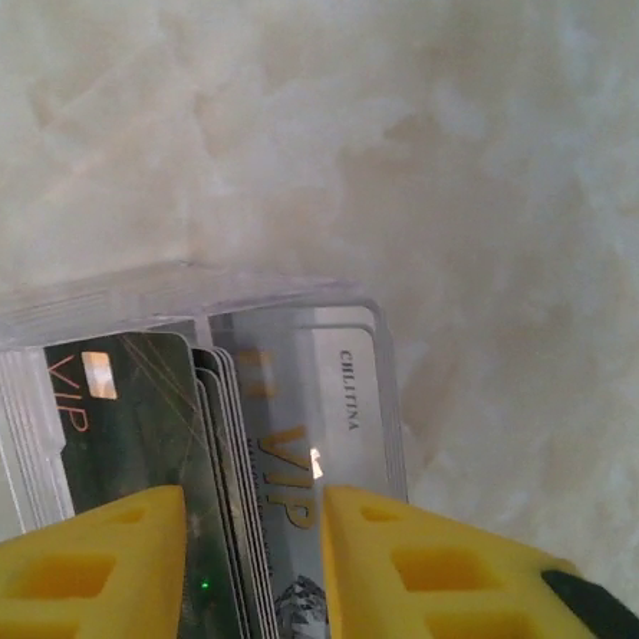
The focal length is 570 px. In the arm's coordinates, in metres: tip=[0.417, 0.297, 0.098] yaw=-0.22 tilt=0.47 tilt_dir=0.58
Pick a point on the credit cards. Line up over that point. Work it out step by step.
Credit cards: pixel (295, 381)
Going straight down, the gripper lands at: (218, 464)
Offset right in the image ≈ 0.019 m
Offset up in the image ≈ 0.013 m
Image right, in the arm's axes = (cos(yaw), sin(yaw)) = (cos(-0.22), sin(-0.22)) = (0.976, -0.218)
Image up, in the arm's axes = (-sin(yaw), cos(yaw)) = (0.218, 0.976)
Move = offset right * image right + offset up * image up = 0.019 * (0.976, -0.218) + 0.013 * (0.218, 0.976) = (0.021, 0.009) m
New position = tip + move = (0.417, 0.297) + (0.021, 0.009) = (0.438, 0.306) m
Distance to move = sqrt(0.021^2 + 0.009^2) = 0.023 m
Lined up already (within 0.02 m)? 0.023 >= 0.02, so no
